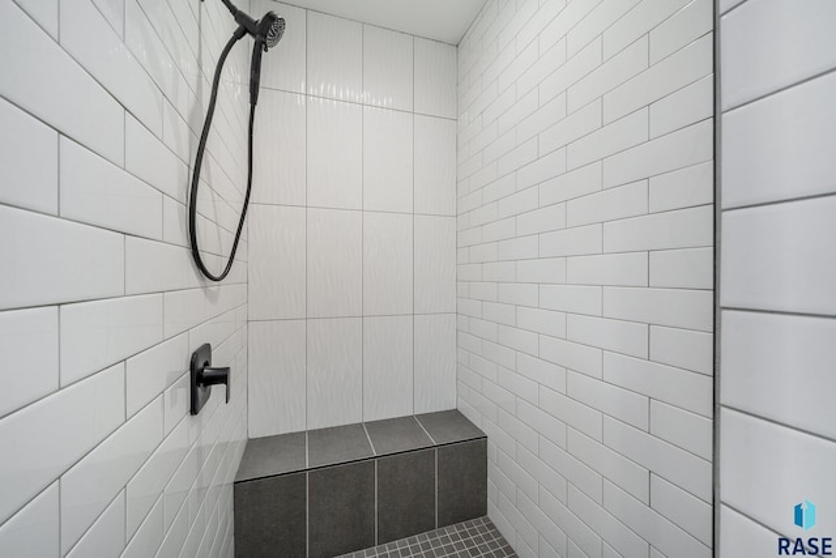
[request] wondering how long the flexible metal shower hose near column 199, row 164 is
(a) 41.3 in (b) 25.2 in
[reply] b
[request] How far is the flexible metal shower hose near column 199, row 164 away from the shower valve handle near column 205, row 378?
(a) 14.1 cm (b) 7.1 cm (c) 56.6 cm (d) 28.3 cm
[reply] c
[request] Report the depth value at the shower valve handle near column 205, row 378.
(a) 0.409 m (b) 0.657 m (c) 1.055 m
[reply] c
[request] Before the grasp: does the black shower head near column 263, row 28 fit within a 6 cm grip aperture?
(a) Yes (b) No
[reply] b
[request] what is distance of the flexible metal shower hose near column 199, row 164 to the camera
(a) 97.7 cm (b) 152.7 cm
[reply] a
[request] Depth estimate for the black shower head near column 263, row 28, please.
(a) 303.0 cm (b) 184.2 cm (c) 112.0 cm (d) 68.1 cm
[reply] c
